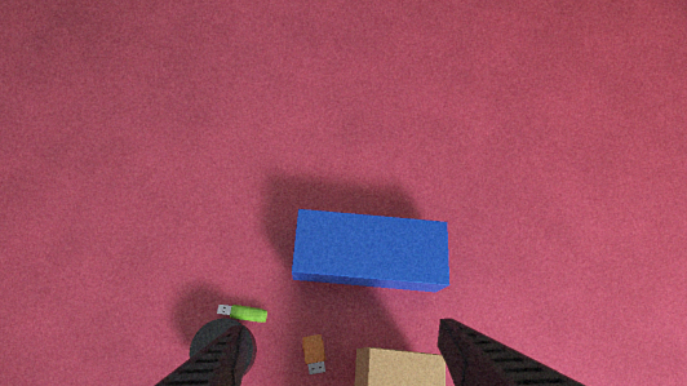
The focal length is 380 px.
Work out how far left or right the plug at (314, 354) is from the claw.
Answer: Left 6 mm
How far should I advance the hand so its fingertips are level with the block at (371, 251)?
Answer: About 191 mm
Checking alignment with the plug at (243, 313): does the arm go left or right?
Answer: Left
What is the remaining forward travel for the fingers to reach the plug at (314, 354)?
Answer: About 159 mm
Left or right: where is the block at (371, 251) relative to the jaws?
Answer: Right
Measured only along the gripper's pointing direction, how far away from the fingertips is the plug at (243, 313)?
Answer: About 182 mm
Should the gripper go up or down in the onboard camera view so it's aimed squarely at the plug at (314, 354)?
Answer: Down
